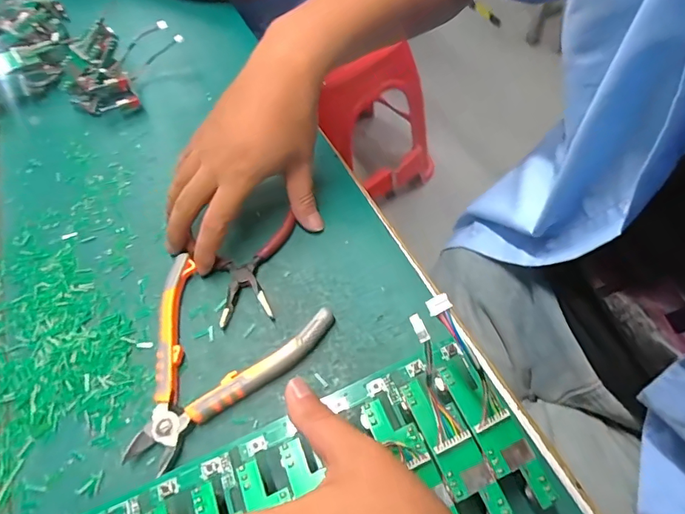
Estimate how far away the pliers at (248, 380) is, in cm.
32.9
